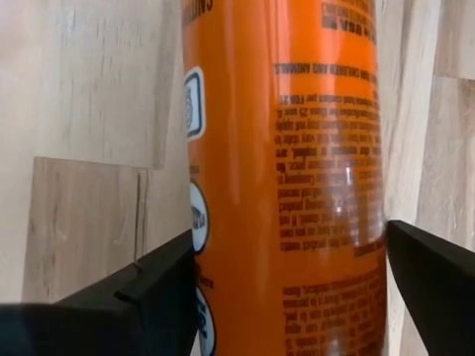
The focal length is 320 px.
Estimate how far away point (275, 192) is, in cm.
7.2
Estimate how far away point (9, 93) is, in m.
0.110
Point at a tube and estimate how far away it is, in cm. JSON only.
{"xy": [285, 148], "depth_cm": 7.2}
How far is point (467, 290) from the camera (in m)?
0.068
